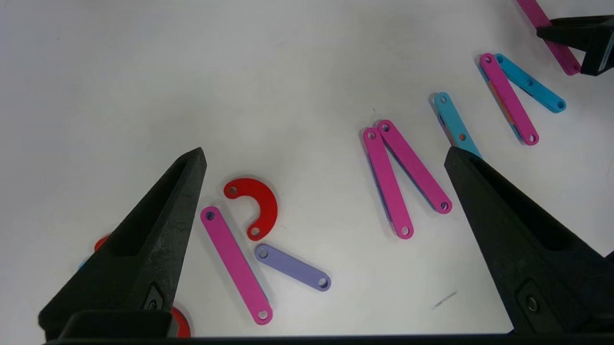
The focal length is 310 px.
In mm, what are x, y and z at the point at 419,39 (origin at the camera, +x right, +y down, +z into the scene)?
(145, -165, 386)

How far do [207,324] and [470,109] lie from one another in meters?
0.390

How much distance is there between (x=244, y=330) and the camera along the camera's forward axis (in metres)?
0.314

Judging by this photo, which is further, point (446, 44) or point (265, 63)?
point (446, 44)

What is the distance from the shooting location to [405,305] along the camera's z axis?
342 millimetres

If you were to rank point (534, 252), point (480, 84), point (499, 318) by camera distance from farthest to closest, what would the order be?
point (480, 84)
point (499, 318)
point (534, 252)

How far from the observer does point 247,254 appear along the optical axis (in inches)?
12.78

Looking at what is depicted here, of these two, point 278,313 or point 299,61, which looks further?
point 299,61

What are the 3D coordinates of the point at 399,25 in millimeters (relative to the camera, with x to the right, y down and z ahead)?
(120, -181, 385)

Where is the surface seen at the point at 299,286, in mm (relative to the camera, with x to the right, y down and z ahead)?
(-4, 123, 328)

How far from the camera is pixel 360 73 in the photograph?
36.9 centimetres

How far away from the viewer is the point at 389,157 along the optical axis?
1.181ft

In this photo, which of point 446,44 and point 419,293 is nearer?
point 419,293

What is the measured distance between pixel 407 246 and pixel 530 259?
0.931ft

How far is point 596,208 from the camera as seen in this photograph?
0.392m

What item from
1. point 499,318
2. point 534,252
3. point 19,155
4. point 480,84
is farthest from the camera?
point 480,84

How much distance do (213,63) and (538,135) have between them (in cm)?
40.1

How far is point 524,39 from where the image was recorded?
40.9 centimetres

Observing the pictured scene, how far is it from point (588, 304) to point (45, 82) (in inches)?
17.03

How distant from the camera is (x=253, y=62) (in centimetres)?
35.2

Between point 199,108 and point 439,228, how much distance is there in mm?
304

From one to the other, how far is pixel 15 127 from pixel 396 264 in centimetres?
42.3

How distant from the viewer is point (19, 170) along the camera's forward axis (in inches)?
12.00
